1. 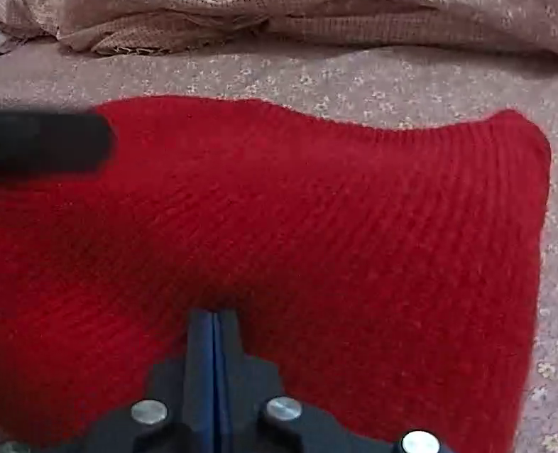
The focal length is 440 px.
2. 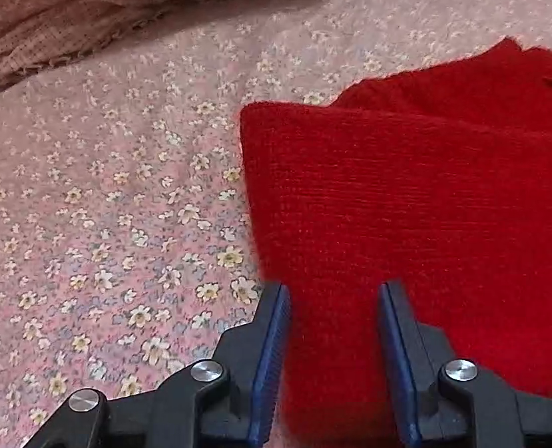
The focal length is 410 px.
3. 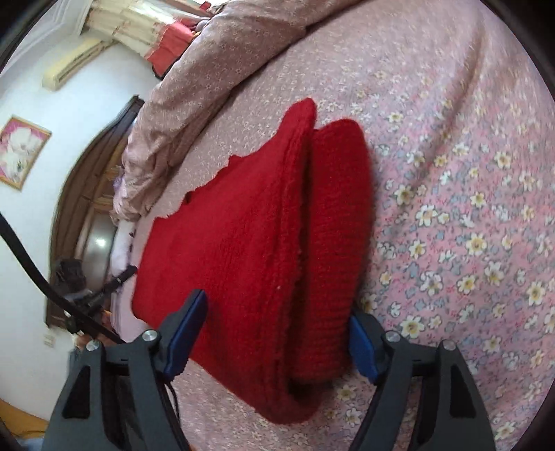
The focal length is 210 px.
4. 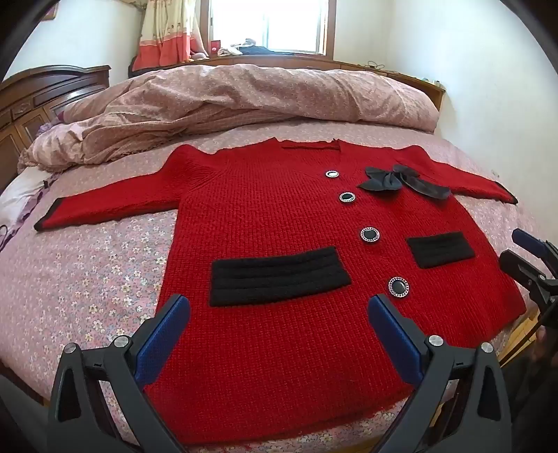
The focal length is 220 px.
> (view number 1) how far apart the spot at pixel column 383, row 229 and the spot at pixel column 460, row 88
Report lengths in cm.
27.1 centimetres
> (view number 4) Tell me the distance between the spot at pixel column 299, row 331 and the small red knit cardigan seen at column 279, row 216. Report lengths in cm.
13.3 centimetres
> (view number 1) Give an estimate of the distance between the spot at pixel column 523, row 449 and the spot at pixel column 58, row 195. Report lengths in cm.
19.4 centimetres
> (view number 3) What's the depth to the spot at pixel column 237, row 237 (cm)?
12.2 centimetres
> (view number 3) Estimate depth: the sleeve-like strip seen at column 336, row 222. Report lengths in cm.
9.6 centimetres
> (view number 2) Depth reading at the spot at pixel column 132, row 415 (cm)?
7.6 centimetres
